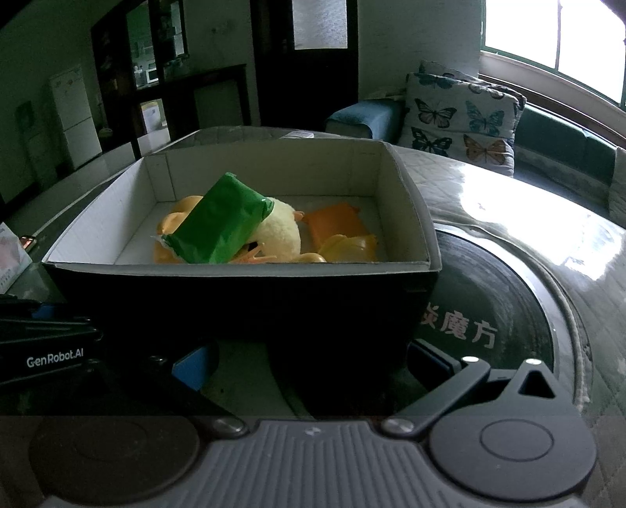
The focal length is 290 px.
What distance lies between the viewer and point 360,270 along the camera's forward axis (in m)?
0.142

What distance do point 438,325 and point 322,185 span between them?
192mm

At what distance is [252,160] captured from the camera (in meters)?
0.293

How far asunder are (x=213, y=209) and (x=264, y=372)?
10.7 cm

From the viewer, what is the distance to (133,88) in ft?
9.668

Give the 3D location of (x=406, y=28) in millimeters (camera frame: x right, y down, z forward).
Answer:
(562, -1468, 1232)

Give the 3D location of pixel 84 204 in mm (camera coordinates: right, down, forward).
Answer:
(-400, -119, 388)

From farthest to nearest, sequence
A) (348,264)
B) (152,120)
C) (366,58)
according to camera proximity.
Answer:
(152,120) → (366,58) → (348,264)

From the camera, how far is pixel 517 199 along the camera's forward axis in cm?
33.6

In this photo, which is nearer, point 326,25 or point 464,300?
point 464,300

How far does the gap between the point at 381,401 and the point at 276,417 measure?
64mm

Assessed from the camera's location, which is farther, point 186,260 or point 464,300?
point 464,300

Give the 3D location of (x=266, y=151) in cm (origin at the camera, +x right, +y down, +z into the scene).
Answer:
(-4.8, -12.7, 28.5)

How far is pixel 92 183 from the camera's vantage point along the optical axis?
2489 mm

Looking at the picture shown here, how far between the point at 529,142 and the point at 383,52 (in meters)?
1.032

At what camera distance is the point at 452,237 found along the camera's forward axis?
0.276 metres

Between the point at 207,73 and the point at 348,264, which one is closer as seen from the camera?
the point at 348,264

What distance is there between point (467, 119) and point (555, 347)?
4.525ft

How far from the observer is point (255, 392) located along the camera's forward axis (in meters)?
0.170

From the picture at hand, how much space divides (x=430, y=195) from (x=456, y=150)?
3.696 ft

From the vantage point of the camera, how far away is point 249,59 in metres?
1.843

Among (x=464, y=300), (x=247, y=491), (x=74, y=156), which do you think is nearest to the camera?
(x=247, y=491)

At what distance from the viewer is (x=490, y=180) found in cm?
37.4
